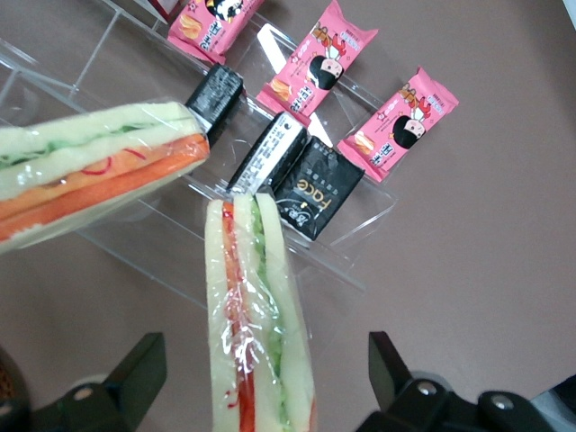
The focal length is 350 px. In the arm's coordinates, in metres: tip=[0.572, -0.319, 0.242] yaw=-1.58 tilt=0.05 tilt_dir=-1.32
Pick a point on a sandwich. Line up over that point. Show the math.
Sandwich: at (254, 337)
Spot straight below the gripper: (271, 303)
Offset right in the picture ≈ -0.010 m
Offset up in the picture ≈ -0.014 m
Picture right, in the arm's axes = (cos(yaw), sin(yaw)) = (cos(-1.58), sin(-1.58)) = (-0.009, -1.000)
Picture up, in the arm's axes = (-sin(yaw), cos(yaw)) = (1.000, -0.009)
Move = offset right · picture right + offset up · picture up = -0.010 · (-0.009, -1.000) + (-0.014) · (1.000, -0.009) = (-0.014, 0.010) m
Target = tip + move = (0.572, -0.319) + (-0.014, 0.010) = (0.558, -0.309) m
Distance to move = √((-0.014)² + 0.010²) = 0.017 m
Lined up to begin with (within 0.02 m)? 0.017 < 0.02, so yes
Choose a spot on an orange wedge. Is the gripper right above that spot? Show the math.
Orange wedge: at (94, 193)
Spot straight below the gripper: (271, 303)
Offset right in the picture ≈ -0.093 m
Offset up in the picture ≈ 0.065 m
Picture right, in the arm's axes = (cos(yaw), sin(yaw)) = (cos(-1.58), sin(-1.58)) = (-0.009, -1.000)
Picture up, in the arm's axes = (-sin(yaw), cos(yaw)) = (1.000, -0.009)
Move = offset right · picture right + offset up · picture up = -0.093 · (-0.009, -1.000) + 0.065 · (1.000, -0.009) = (0.066, 0.092) m
Target = tip + move = (0.572, -0.319) + (0.066, 0.092) = (0.638, -0.227) m
Distance to move = √(0.066² + 0.092²) = 0.113 m
Lined up (within 0.02 m)? 0.113 ≥ 0.02, so no
